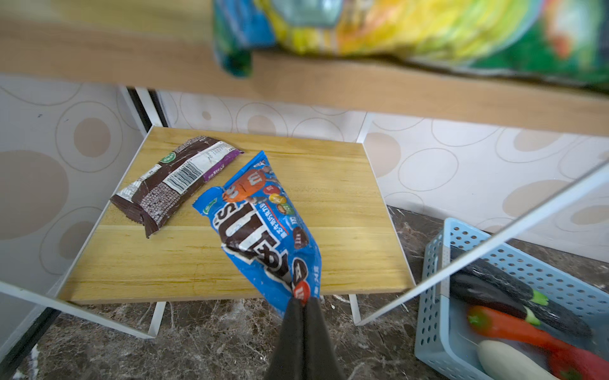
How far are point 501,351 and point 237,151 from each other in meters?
0.428

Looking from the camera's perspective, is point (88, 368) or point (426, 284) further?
point (88, 368)

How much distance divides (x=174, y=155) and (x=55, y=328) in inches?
10.66

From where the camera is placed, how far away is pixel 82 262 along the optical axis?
169 millimetres

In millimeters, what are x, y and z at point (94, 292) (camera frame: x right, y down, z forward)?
(-156, 72, 159)

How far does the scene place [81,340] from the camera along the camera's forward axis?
264mm

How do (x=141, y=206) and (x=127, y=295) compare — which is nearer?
(x=127, y=295)

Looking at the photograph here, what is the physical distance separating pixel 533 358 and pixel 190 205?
1.741 ft

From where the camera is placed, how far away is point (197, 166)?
0.218m

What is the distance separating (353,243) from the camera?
0.217 metres

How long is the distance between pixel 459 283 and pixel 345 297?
19.1cm

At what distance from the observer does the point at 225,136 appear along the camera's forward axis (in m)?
0.285

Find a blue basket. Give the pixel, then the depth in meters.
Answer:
(435, 295), 0.299 meters

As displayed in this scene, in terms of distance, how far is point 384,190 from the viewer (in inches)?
18.52

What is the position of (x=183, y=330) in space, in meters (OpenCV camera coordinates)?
(-0.160, 0.177, 0.286)

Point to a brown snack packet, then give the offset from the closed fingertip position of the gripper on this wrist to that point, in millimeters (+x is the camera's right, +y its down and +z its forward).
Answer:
(171, 184), offset (-122, -56, 106)

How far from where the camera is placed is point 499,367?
28.1 centimetres

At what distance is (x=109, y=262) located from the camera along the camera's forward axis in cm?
17.2

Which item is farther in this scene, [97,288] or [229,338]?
[229,338]
